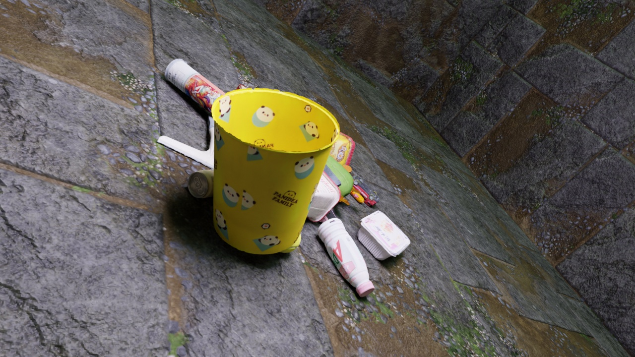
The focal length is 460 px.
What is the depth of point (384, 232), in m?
1.273
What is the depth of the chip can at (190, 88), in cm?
123.8
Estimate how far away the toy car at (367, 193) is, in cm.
151.2
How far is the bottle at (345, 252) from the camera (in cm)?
108.9
